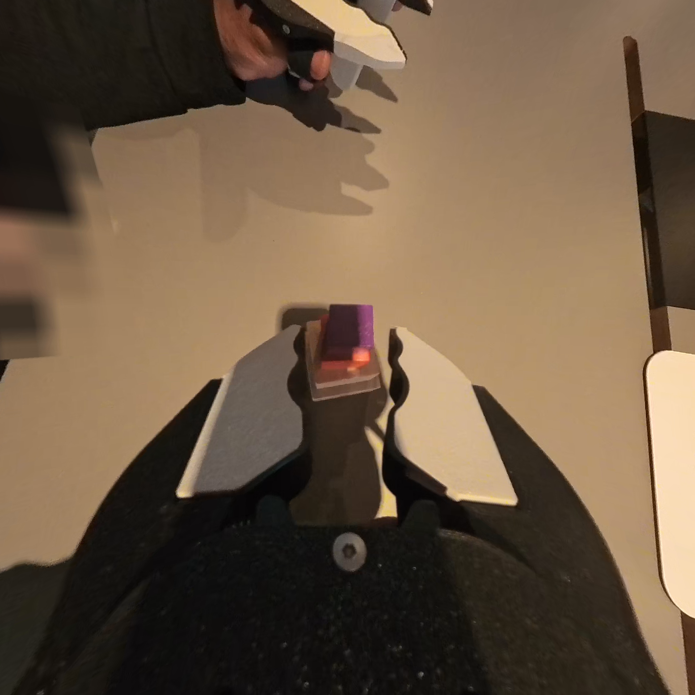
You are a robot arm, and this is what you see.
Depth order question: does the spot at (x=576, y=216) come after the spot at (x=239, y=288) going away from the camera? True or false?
true
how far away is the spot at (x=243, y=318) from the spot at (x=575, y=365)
about 317 mm
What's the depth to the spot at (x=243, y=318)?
about 264 mm
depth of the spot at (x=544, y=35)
about 370 mm
